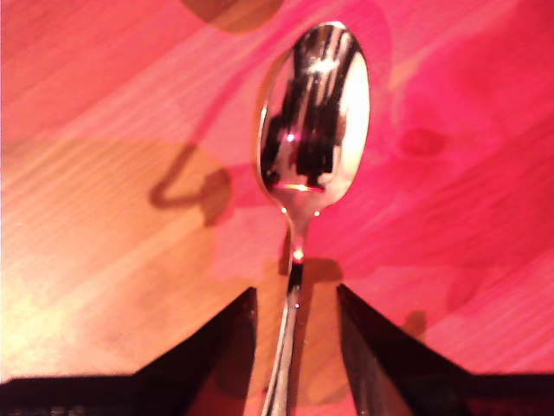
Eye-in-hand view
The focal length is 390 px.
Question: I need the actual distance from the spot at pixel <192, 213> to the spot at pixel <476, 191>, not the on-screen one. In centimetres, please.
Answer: 11.1 cm.

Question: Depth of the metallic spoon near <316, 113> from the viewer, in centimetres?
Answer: 12.7 cm.

